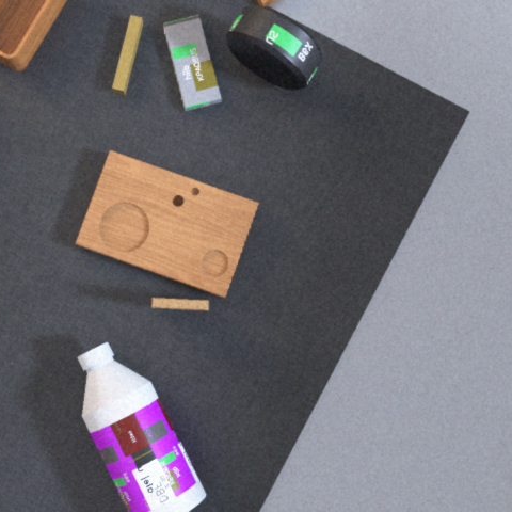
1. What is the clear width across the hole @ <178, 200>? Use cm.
1.1
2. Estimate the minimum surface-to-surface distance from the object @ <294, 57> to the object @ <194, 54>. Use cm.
2.1
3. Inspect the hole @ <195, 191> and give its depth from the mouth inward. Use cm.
0.4
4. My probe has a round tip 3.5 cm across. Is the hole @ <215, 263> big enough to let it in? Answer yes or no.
No
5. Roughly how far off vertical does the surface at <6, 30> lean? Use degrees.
90
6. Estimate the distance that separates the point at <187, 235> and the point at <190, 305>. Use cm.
7.7
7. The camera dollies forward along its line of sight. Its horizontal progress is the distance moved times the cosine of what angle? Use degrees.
84
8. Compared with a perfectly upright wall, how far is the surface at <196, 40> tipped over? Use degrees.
90
